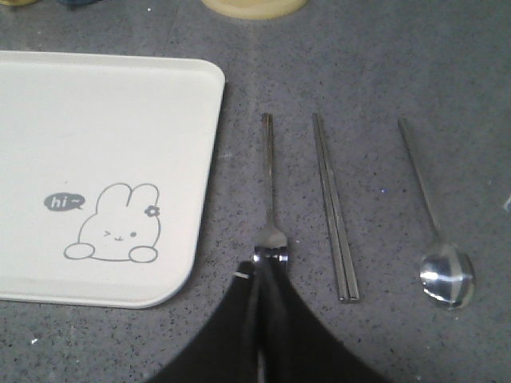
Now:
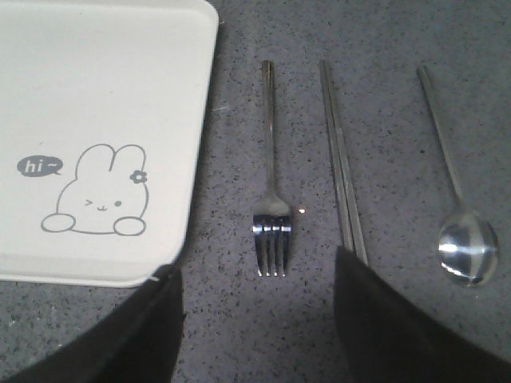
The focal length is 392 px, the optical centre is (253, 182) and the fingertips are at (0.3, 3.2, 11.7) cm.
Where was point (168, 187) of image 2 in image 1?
[178, 220]
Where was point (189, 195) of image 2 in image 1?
[197, 227]
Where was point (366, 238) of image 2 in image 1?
[356, 265]
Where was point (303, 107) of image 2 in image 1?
[298, 152]
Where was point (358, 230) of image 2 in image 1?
[348, 258]
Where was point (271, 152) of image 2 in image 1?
[270, 190]
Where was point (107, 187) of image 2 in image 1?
[124, 220]
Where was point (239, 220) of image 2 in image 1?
[242, 249]
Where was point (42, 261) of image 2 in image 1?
[64, 285]
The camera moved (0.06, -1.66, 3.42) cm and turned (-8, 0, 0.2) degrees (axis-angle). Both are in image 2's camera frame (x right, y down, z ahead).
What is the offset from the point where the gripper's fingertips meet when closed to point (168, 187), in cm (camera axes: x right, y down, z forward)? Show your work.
In image 1: (178, 220)
Lens distortion: small
Without the rotation = (178, 220) rotated by (8, 0, -0.2) degrees = (178, 165)
Shift in y = 165 - 187 = -22 px
Pixels from centre = 165 - 182 = -17 px
Depth = (focal length * move down - pixels from centre * move ahead) / shift = (392 * (-1.66) - (-17) * 3.42) / (-22) = (-650.72 - (-58.14)) / (-22) = -592.58 / (-22) = 26.9 cm
Right of the camera = (x - centre x) * depth / focal length = (168 - 253) * 26.9 / 392 = -5.8 cm
Down from the camera = (y - centre y) * depth / focal length = (187 - 182) * 26.9 / 392 = 0.3 cm
Offset = (right, down, depth) - fingertips = (-5.8, 0.3, 26.9) - (0.3, 3.2, 11.7) = (-6.1, -2.9, 15.2) cm
Is that point where the fingertips would close? no
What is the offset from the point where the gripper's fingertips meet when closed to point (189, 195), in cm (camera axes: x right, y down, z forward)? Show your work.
In image 1: (197, 227)
Lens distortion: small
Without the rotation = (197, 227) rotated by (8, 0, -0.2) degrees = (197, 172)
Shift in y = 172 - 195 = -23 px
Pixels from centre = 172 - 182 = -10 px
Depth = (focal length * move down - pixels from centre * move ahead) / shift = (392 * (-1.66) - (-10) * 3.42) / (-23) = (-650.72 - (-34.2)) / (-23) = -616.52 / (-23) = 26.8 cm
Right of the camera = (x - centre x) * depth / focal length = (189 - 253) * 26.8 / 392 = -4.4 cm
Down from the camera = (y - centre y) * depth / focal length = (195 - 182) * 26.8 / 392 = 0.9 cm
Offset = (right, down, depth) - fingertips = (-4.4, 0.9, 26.8) - (0.3, 3.2, 11.7) = (-4.7, -2.3, 15.1) cm
Is that point where the fingertips would close? no
